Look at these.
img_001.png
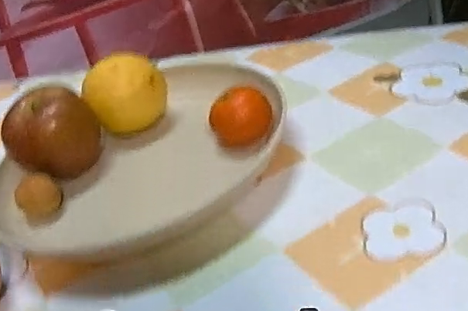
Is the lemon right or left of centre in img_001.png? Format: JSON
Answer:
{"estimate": "left"}
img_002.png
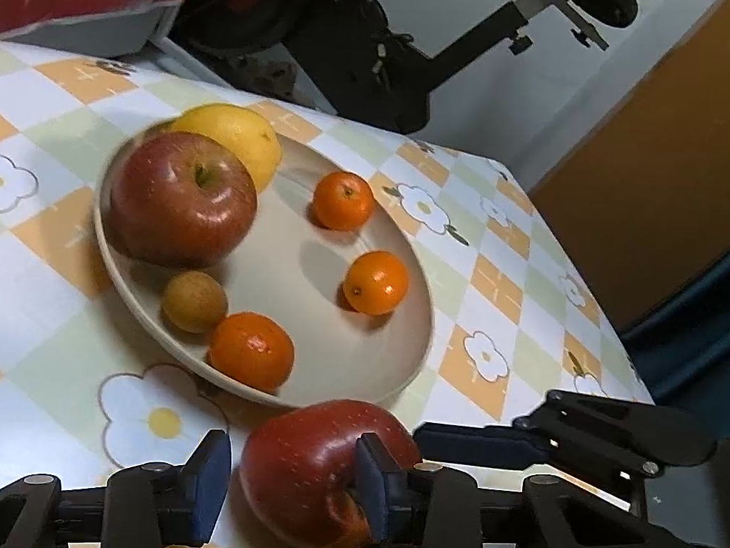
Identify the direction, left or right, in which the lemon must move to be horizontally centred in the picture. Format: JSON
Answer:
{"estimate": "right"}
